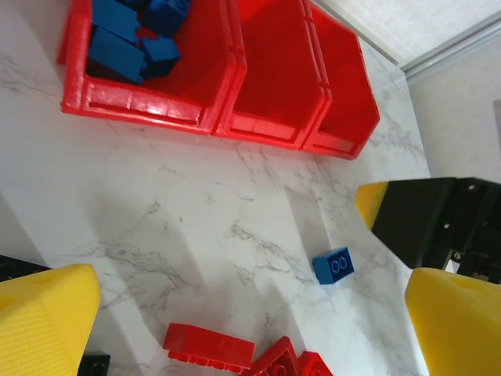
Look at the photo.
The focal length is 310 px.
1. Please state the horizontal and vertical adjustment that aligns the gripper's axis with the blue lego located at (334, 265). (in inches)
right: 3.8 inches, then down: 7.2 inches
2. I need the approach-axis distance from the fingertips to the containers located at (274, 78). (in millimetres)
~326 millimetres
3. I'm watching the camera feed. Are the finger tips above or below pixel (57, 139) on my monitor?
below
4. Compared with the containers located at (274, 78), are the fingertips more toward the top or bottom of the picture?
bottom
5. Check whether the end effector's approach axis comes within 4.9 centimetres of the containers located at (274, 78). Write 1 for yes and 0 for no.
1
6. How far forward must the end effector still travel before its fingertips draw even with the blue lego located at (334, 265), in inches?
~7.9 inches
